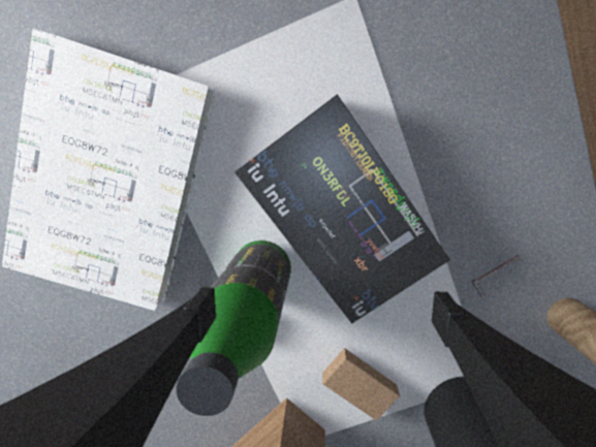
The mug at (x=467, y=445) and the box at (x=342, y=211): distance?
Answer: 23.8 cm
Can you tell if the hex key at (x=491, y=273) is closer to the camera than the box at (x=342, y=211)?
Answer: No
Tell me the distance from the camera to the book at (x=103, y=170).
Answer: 33.9 cm
